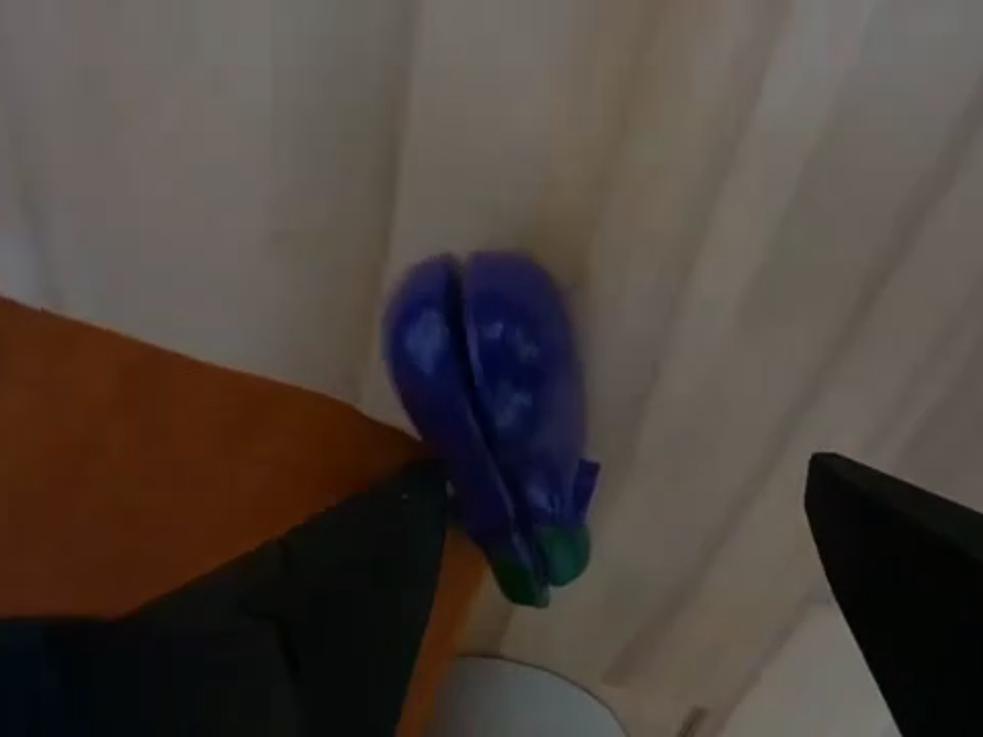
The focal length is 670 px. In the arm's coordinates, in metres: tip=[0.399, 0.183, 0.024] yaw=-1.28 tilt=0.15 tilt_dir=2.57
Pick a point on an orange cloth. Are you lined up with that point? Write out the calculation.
Orange cloth: pixel (95, 461)
Where the gripper would land: (636, 399)
Gap right in the picture ≈ -0.076 m
Gap up in the picture ≈ 0.013 m, after correcting for the viewing angle (in raw pixels, the point is below the landing spot)
Picture right, in the arm's axes = (cos(yaw), sin(yaw)) = (cos(-1.28), sin(-1.28)) = (0.287, -0.958)
Picture up, in the arm's axes = (-sin(yaw), cos(yaw)) = (0.958, 0.287)
Move = gap right × picture right + gap up × picture up = -0.076 × (0.287, -0.958) + 0.013 × (0.958, 0.287) = (-0.009, 0.077) m
New position = tip + move = (0.399, 0.183) + (-0.009, 0.077) = (0.390, 0.260) m
Length of the move = √((-0.009)² + 0.077²) = 0.078 m
Lined up (within 0.02 m)? 0.078 ≥ 0.02, so no
